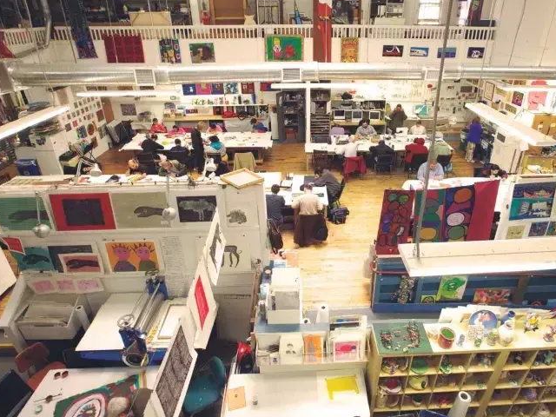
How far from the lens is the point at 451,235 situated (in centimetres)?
570

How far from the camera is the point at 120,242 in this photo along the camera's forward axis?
480cm

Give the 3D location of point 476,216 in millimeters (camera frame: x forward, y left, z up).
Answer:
(5586, -3091, -128)

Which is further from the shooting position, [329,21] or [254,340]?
[329,21]

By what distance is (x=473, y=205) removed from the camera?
18.1ft

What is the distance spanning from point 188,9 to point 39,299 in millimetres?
9900

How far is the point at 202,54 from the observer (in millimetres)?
10573

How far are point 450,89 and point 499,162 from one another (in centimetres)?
360

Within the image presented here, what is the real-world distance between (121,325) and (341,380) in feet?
8.48

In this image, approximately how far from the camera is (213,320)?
13.6 ft

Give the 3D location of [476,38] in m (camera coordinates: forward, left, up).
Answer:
(10.32, -5.83, 4.99)

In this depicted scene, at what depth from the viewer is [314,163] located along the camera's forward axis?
10.4 metres

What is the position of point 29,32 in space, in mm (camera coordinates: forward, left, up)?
(9756, 6081, 4357)

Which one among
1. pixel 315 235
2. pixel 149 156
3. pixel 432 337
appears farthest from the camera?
pixel 149 156

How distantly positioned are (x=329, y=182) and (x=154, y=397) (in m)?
5.97

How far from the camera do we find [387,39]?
403 inches

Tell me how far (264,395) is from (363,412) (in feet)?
3.36

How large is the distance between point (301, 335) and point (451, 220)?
309 cm

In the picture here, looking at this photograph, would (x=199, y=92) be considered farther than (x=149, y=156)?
Yes

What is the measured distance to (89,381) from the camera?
4.31 meters

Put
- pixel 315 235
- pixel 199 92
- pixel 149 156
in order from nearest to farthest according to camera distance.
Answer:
1. pixel 315 235
2. pixel 149 156
3. pixel 199 92

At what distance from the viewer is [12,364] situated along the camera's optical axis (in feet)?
18.5
